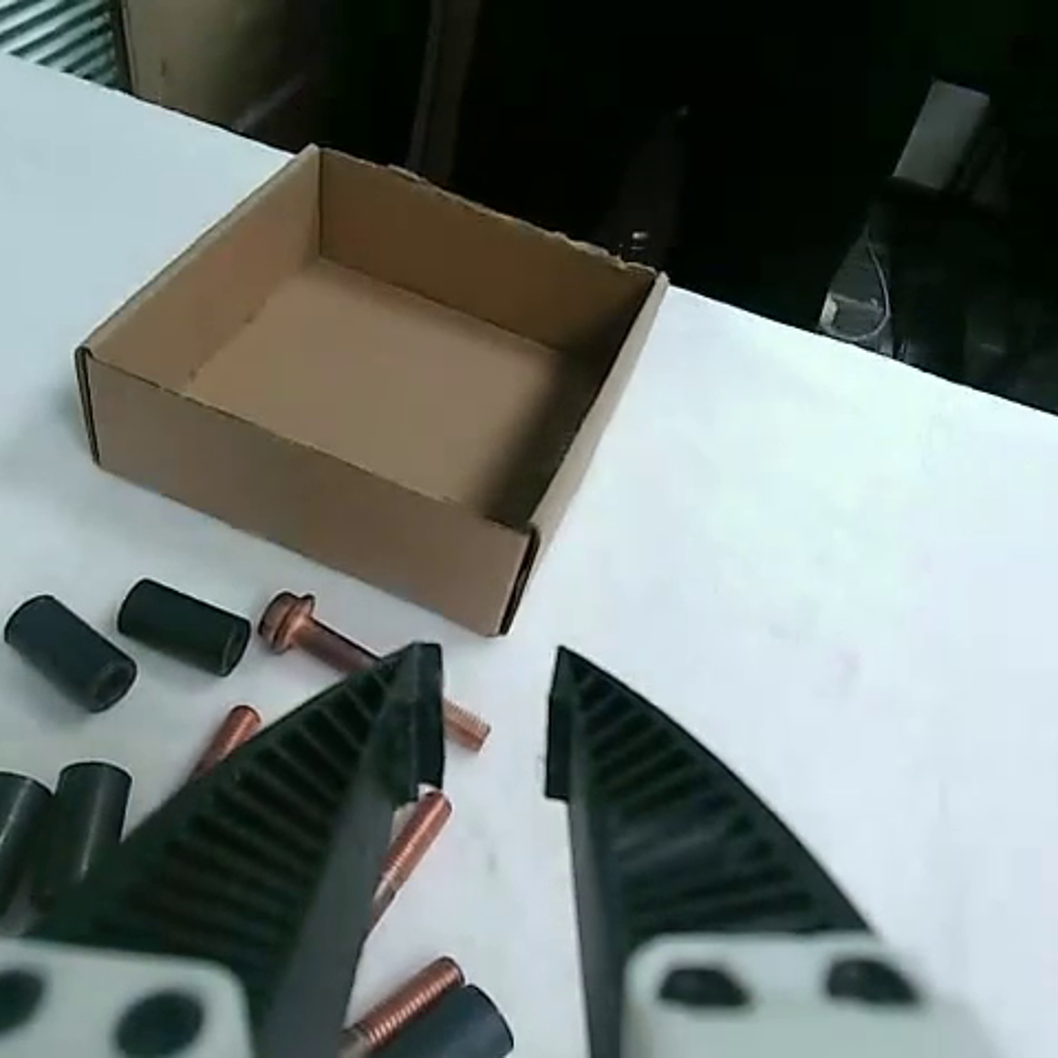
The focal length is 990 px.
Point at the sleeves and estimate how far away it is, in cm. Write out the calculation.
Pixel: (69, 653)
Opposite edges: (15, 609), (121, 695)
Span in pixels = √((121 − 15)² + (695 − 609)²) = 136 px
Physical span ≈ 3.7 cm
Depth = focal length × physical span ÷ span in pixels = 990 × 3.7 ÷ 136 = 26.9 cm
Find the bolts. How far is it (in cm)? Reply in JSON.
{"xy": [325, 635], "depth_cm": 29.6}
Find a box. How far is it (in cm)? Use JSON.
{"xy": [303, 497], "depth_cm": 30.1}
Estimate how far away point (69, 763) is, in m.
0.27
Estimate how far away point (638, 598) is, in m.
0.34
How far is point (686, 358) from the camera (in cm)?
43.2
